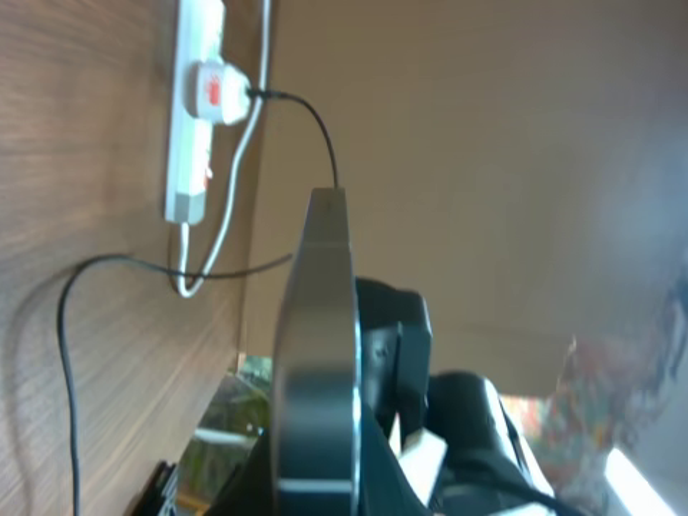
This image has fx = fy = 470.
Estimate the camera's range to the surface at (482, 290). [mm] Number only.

875

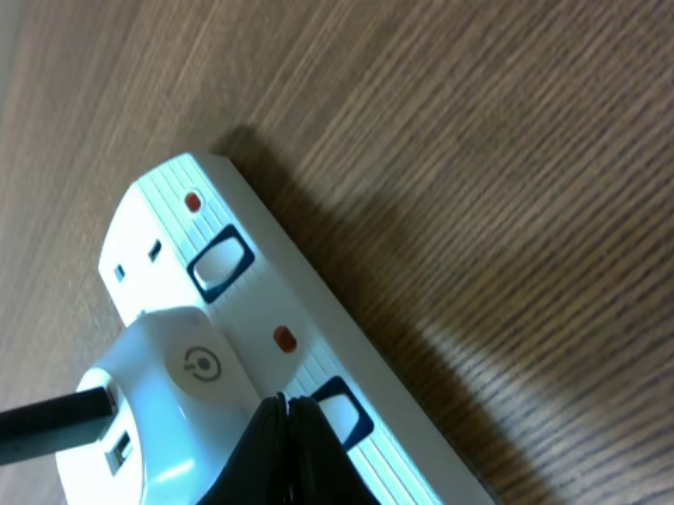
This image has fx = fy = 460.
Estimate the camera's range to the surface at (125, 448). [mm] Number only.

100

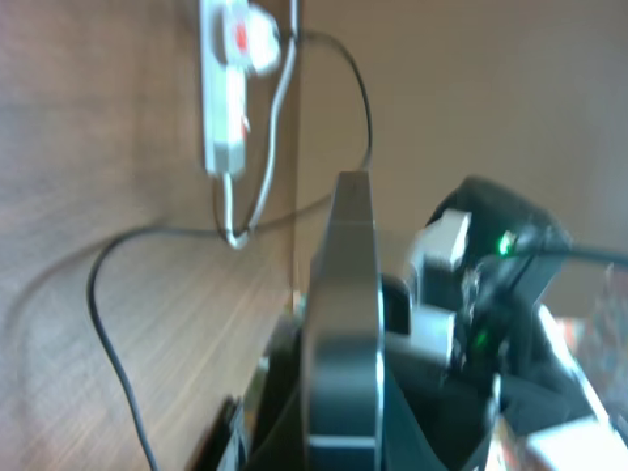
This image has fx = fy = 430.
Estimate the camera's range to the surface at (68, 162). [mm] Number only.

243

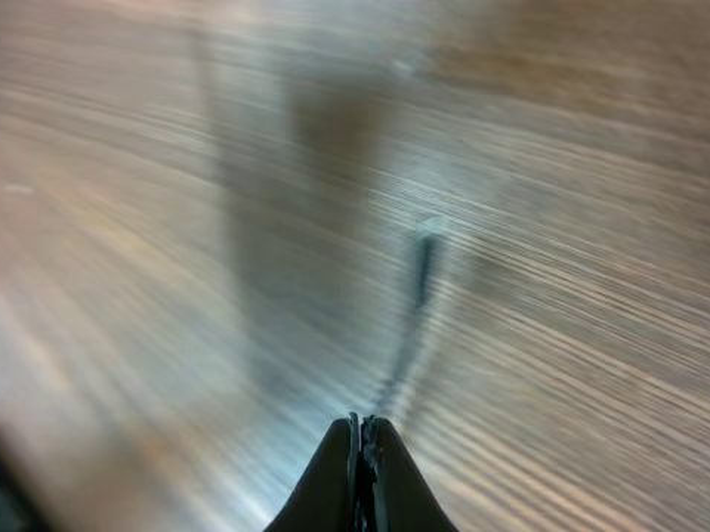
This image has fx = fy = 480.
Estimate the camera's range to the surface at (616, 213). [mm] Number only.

160

